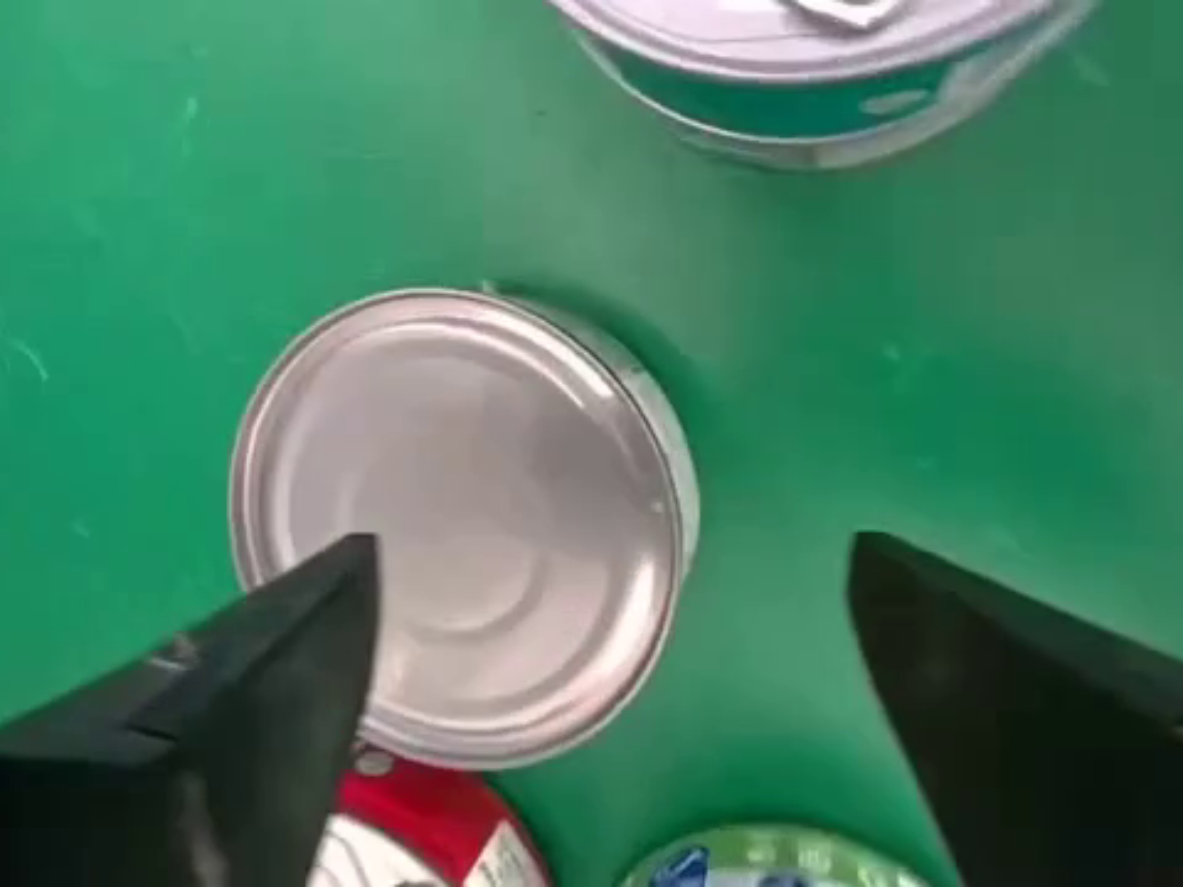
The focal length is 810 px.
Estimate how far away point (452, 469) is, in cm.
13.7
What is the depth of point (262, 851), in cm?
7.2
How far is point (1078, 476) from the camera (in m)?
0.138
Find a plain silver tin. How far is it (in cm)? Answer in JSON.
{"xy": [462, 523], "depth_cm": 13.9}
